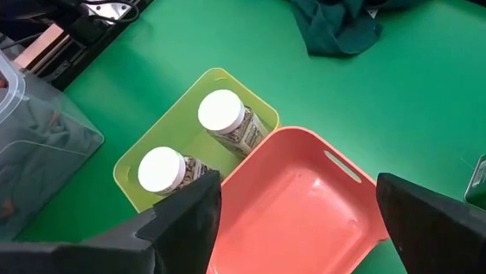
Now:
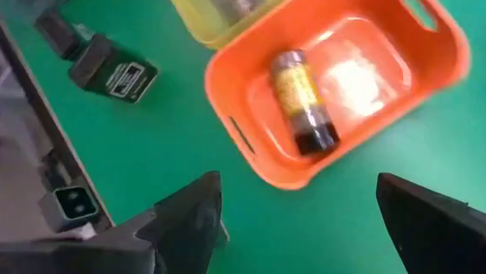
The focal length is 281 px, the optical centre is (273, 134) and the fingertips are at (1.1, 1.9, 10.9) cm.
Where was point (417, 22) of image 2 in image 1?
[348, 175]
